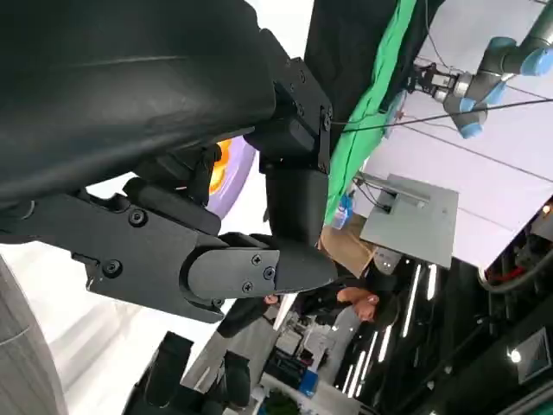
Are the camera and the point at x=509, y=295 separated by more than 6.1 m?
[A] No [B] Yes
A
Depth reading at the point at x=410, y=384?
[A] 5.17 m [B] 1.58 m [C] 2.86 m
A
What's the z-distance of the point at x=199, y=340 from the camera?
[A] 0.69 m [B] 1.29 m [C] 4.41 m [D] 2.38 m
A
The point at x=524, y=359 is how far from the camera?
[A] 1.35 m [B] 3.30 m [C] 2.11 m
B
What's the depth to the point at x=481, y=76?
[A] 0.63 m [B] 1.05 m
B
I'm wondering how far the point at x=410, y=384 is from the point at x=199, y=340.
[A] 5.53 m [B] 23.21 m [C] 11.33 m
A
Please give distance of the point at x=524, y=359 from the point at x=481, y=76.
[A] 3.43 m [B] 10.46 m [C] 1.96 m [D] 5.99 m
A
